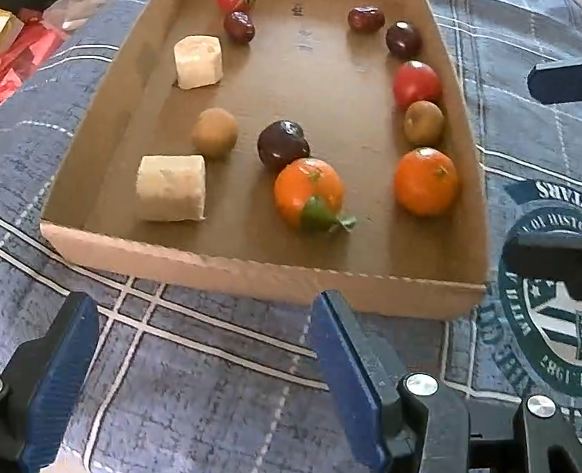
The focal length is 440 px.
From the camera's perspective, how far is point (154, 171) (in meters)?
0.19

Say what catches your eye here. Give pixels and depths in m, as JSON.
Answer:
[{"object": "dark plum", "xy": [283, 145], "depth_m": 0.222}, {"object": "tray", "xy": [268, 271], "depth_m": 0.170}, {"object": "leafy orange", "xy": [307, 190], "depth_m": 0.201}]

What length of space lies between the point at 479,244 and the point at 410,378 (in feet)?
0.43

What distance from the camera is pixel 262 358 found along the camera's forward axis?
0.19 metres

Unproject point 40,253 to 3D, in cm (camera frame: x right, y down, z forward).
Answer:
(-12.4, 1.1, 19.3)

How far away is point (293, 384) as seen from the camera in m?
0.18

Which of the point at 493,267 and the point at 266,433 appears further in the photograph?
the point at 493,267

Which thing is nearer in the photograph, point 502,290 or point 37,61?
point 502,290

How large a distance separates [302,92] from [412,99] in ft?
0.23

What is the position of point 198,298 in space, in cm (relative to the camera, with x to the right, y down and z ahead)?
(-4.3, 3.0, 20.3)

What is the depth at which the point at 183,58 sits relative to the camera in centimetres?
24.7

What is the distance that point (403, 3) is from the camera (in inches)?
13.30

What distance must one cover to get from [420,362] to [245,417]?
84mm

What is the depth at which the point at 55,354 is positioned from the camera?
0.08 meters

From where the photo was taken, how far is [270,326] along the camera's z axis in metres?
0.20

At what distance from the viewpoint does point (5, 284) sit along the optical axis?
17.8cm

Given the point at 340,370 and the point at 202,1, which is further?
the point at 202,1
